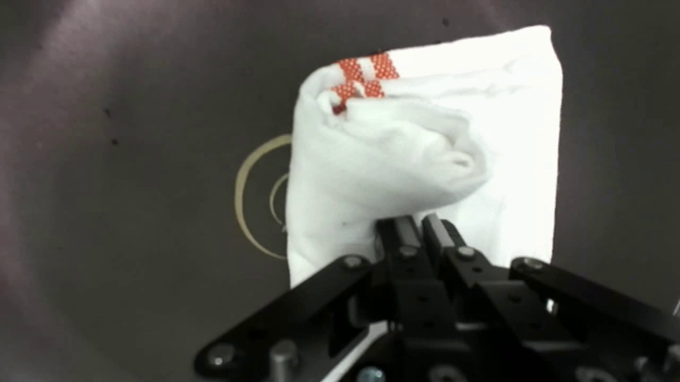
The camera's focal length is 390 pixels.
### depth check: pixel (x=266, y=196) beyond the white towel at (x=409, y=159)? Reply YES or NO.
YES

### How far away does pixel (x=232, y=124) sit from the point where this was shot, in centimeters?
16.0 centimeters

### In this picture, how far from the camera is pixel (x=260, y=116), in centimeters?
16.1 centimeters

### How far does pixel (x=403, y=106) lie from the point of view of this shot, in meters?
0.148 meters

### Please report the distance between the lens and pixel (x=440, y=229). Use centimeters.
14.9 centimeters

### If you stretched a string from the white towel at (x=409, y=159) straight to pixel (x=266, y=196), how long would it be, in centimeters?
6.6 centimeters

